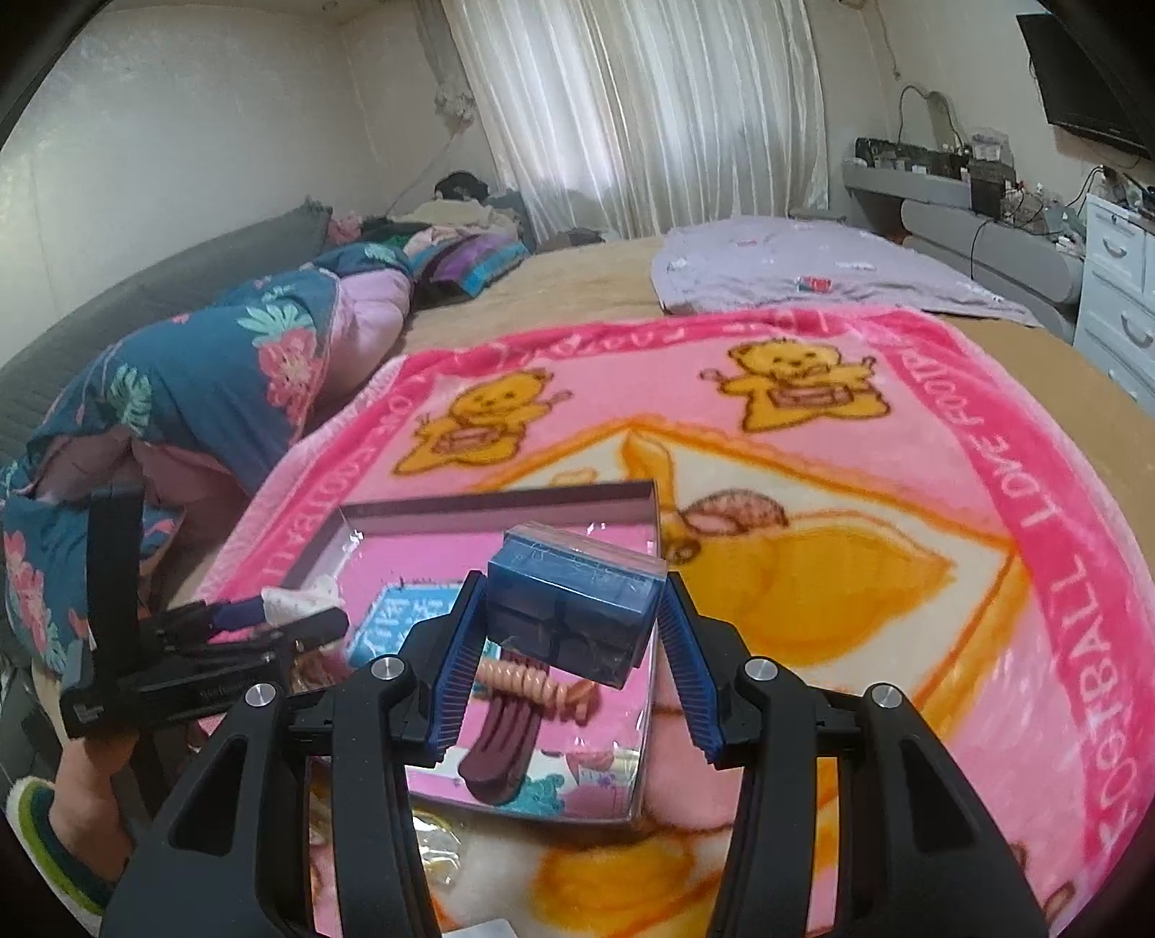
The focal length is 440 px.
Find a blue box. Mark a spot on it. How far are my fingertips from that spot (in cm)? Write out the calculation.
Where the fingertips would meet: pixel (577, 596), depth ≈ 12.9 cm
Blue box: pixel (567, 600), depth ≈ 10.0 cm
Ahead = object depth − fingertip depth = 10.0 − 12.9 = -2.9 cm
Right of the fingertips ≈ -0.2 cm
Down from the fingertips ≈ -0.7 cm
Total distance = √(ahead² + right² + down²) = √((-2.9)² + (-0.2)² + (-0.7)²) = 3.0 cm
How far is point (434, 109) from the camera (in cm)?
193.7
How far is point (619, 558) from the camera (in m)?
0.112
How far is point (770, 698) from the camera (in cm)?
6.3
